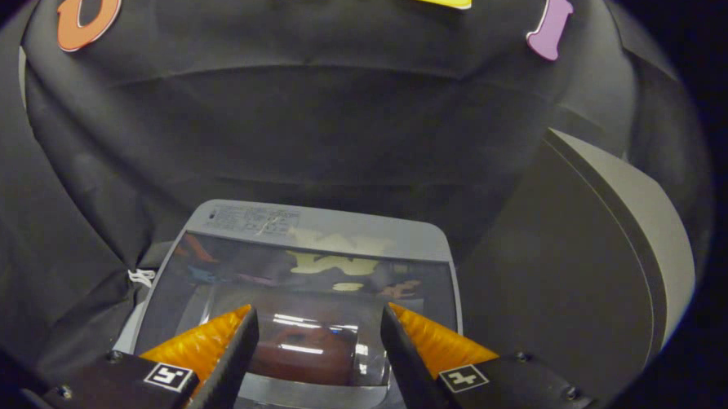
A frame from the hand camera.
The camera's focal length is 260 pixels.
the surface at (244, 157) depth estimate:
0.55 metres
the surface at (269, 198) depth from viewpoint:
0.66 metres
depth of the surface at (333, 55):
0.40 metres
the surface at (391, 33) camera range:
0.37 metres
